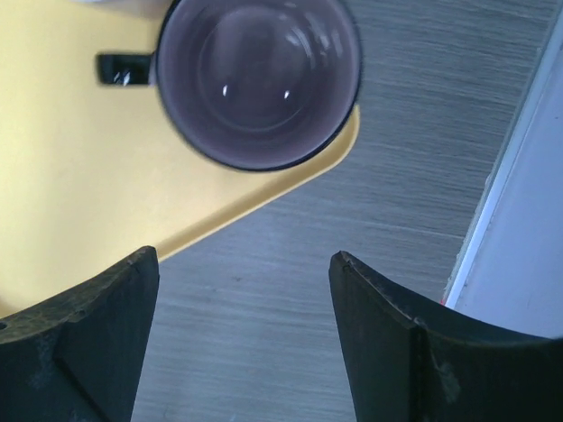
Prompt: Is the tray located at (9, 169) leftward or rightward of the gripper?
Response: Left

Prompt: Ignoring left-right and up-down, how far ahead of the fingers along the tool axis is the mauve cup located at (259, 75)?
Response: 14 cm

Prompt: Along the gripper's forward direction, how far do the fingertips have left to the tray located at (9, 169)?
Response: 11 cm

